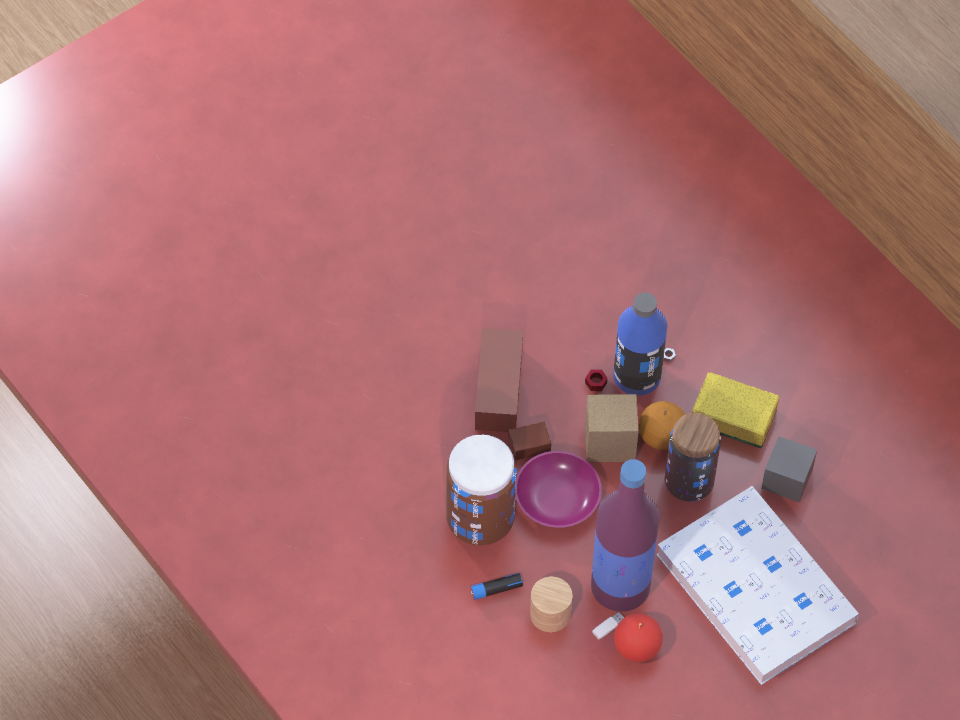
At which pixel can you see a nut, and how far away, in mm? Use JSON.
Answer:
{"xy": [596, 374], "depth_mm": 3874}

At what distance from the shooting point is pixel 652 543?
3576mm

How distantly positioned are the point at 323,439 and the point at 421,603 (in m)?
0.27

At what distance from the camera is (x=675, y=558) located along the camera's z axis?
146.09 inches

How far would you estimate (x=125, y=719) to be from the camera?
4.39m

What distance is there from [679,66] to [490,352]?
57.5cm

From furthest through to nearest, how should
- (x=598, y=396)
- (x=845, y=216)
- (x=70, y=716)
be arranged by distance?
(x=70, y=716), (x=845, y=216), (x=598, y=396)

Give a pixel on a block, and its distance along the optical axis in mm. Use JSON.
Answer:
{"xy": [789, 469], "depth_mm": 3751}

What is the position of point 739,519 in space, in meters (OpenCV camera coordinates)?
(0.332, 0.204, 3.741)

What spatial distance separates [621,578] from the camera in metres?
3.62

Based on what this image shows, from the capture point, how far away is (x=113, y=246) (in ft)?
13.06

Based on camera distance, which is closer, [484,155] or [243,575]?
[243,575]

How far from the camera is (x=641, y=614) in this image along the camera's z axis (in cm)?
364.7

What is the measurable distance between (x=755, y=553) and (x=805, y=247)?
495 millimetres

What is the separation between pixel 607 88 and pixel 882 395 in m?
0.61

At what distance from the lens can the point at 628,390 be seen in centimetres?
386.1

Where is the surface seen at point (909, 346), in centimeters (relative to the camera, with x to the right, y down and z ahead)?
(57.5, -1.8, 391.1)

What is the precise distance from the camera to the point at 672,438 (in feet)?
12.13

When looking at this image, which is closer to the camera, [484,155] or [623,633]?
[623,633]
